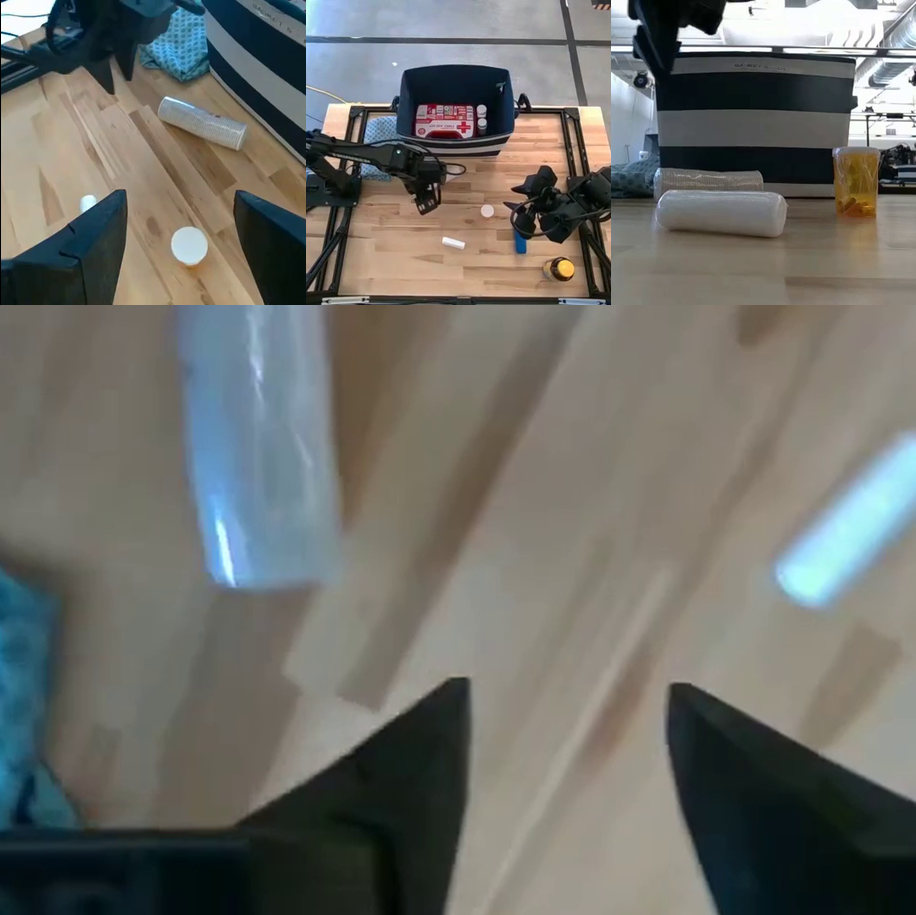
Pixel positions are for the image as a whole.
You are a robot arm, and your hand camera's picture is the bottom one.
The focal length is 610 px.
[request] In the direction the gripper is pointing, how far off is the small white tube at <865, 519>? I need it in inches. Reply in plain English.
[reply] The along-axis distance from the fingertips to the small white tube at <865, 519> works out to 6.3 inches.
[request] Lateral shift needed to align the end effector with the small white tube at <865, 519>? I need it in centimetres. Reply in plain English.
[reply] The sideways correction needed to align the end effector with the small white tube at <865, 519> is 13.5 centimetres right.
